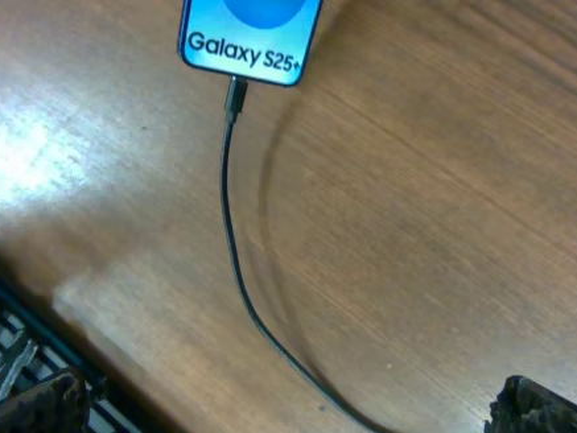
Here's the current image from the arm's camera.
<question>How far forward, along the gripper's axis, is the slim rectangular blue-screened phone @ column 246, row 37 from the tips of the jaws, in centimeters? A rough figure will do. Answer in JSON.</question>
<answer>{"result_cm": 17}</answer>
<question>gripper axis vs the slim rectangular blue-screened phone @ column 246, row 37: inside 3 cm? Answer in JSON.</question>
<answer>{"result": false}</answer>
